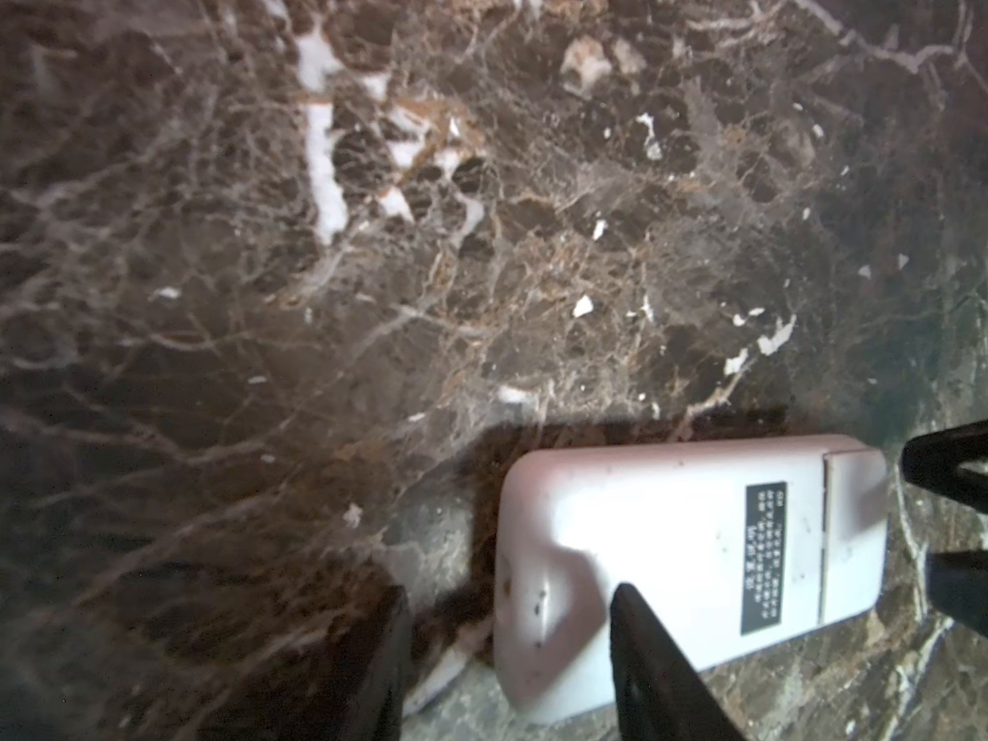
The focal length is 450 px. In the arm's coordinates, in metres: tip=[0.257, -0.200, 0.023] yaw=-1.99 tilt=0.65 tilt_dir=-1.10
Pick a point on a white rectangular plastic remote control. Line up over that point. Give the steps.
White rectangular plastic remote control: at (744, 531)
Spot straight below the gripper: (502, 611)
Offset right in the picture ≈ 0.068 m
Offset up in the picture ≈ 0.007 m
Picture right, in the arm's axes = (cos(yaw), sin(yaw)) = (cos(-1.99), sin(-1.99)) = (-0.407, -0.913)
Picture up, in the arm's axes = (-sin(yaw), cos(yaw)) = (0.913, -0.407)
Move = offset right × picture right + offset up × picture up = 0.068 × (-0.407, -0.913) + 0.007 × (0.913, -0.407) = (-0.021, -0.065) m
Goal = tip + move = (0.257, -0.200) + (-0.021, -0.065) = (0.236, -0.265) m
Length of the move = √((-0.021)² + (-0.065)²) = 0.068 m
Lined up before moving (within 0.02 m)? 0.068 ≥ 0.02, so no
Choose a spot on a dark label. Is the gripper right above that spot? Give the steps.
Dark label: at (766, 497)
Spot straight below the gripper: (502, 611)
Offset right in the picture ≈ 0.077 m
Offset up in the picture ≈ 0.014 m
Picture right, in the arm's axes = (cos(yaw), sin(yaw)) = (cos(-1.99), sin(-1.99)) = (-0.407, -0.913)
Picture up, in the arm's axes = (-sin(yaw), cos(yaw)) = (0.913, -0.407)
Move = offset right × picture right + offset up × picture up = 0.077 × (-0.407, -0.913) + 0.014 × (0.913, -0.407) = (-0.019, -0.076) m
Goal = tip + move = (0.257, -0.200) + (-0.019, -0.076) = (0.238, -0.276) m
Length of the move = √((-0.019)² + (-0.076)²) = 0.078 m
Lined up (within 0.02 m)? 0.078 ≥ 0.02, so no
